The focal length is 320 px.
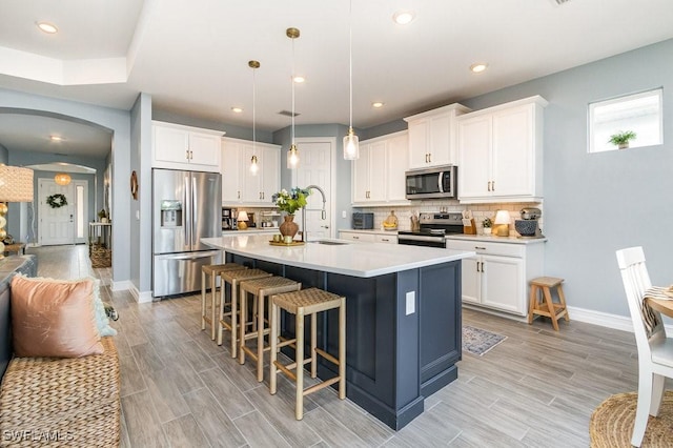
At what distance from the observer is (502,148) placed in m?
3.76

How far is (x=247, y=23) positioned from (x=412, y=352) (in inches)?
111

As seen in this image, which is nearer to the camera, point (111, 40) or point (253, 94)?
point (111, 40)

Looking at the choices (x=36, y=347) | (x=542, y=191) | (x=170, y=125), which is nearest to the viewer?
(x=36, y=347)

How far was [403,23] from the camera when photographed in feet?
8.80

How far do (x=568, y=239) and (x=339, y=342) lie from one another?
3.03 m

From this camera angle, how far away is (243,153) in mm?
5547

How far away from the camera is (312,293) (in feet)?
6.92

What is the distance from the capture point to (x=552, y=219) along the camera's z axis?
3676 mm

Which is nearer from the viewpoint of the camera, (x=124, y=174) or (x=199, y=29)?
(x=199, y=29)

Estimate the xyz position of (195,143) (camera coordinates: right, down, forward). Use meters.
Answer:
(-2.07, -1.17, 4.69)

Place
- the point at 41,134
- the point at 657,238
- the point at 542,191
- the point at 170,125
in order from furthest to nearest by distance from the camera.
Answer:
the point at 41,134 → the point at 170,125 → the point at 542,191 → the point at 657,238

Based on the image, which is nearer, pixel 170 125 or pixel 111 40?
pixel 111 40

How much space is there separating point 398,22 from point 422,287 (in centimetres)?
217

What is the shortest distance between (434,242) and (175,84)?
12.3ft

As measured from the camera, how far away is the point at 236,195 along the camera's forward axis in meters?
5.47

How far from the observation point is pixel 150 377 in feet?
7.70

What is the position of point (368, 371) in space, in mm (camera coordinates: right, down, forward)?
(199, 917, 1994)

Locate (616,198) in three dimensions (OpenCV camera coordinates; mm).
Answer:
(2840, -261, 3256)

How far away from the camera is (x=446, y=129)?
14.0 ft

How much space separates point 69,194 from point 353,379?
12.9 metres

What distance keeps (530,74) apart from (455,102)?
103 cm

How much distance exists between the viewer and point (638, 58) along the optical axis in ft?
10.3
